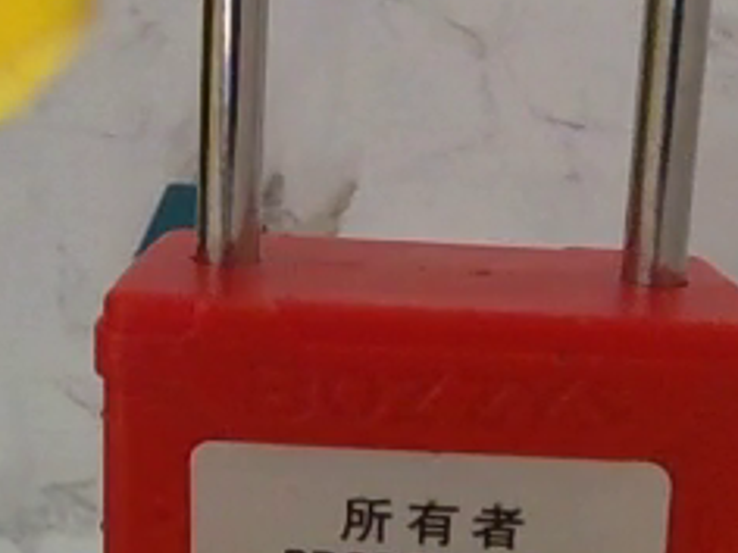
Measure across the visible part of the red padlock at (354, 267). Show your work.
True size ~ 3.6 cm
Edge pixels: (132, 267), (711, 267)
Size in the image = 711 - 132 = 579 px
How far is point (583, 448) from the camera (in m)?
0.07
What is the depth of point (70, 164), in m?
0.35
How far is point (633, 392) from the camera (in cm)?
6.7
